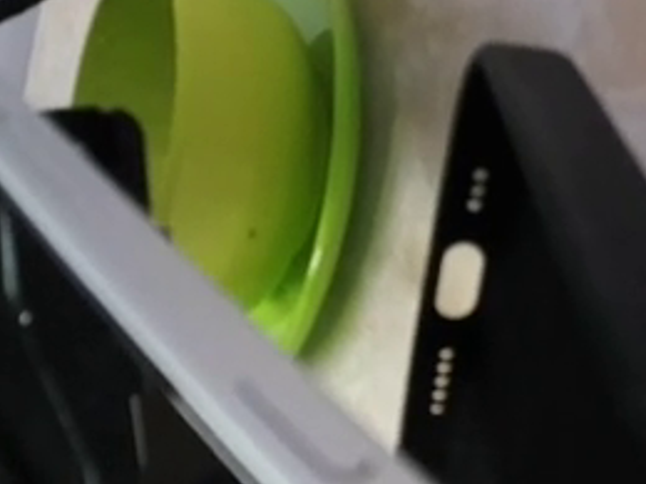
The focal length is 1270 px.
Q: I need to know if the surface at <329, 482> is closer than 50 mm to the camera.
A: Nope.
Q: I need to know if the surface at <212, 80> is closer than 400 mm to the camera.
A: Yep.
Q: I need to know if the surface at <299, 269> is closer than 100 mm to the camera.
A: Nope.
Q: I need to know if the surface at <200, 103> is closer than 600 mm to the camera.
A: Yep.
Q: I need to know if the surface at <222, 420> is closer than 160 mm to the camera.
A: Yep.
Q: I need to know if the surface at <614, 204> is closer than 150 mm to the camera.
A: Yep.
